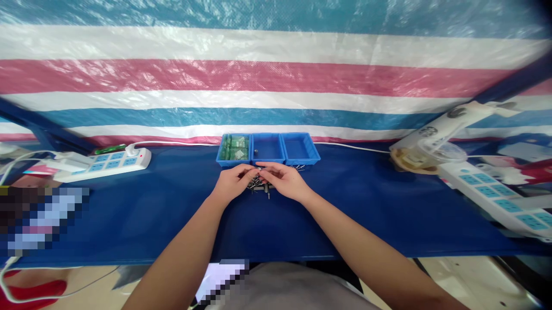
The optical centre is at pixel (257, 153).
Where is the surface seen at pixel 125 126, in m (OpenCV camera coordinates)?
(-0.423, -0.114, 0.435)

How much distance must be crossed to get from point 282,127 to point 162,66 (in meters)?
0.352

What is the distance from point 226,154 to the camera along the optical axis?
1.369ft

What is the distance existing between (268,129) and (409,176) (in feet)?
1.586

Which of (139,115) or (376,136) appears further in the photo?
(376,136)

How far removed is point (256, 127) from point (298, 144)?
19.5 centimetres

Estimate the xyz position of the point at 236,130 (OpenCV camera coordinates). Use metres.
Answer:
(-0.072, -0.104, 0.459)

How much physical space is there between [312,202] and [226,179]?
7.34 inches

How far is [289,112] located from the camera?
39.5cm

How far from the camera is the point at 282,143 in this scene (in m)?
0.431

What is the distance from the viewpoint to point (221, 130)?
458 millimetres

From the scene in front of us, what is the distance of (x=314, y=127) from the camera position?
0.455m

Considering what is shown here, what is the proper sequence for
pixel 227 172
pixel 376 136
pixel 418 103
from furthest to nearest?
pixel 376 136, pixel 418 103, pixel 227 172

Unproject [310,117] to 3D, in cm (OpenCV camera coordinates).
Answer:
(15.9, -14.6, 41.1)

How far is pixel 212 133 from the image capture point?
0.463 metres

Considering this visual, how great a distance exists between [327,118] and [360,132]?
5.45 inches

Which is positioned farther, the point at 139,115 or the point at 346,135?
the point at 346,135

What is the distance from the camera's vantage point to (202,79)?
0.307 m

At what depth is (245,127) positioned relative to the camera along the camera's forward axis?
17.87 inches

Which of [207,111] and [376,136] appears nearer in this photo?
[207,111]

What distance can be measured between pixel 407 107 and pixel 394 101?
50 mm

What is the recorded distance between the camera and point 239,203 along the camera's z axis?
35.6 cm

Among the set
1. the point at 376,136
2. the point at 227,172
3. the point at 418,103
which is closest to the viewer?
the point at 227,172
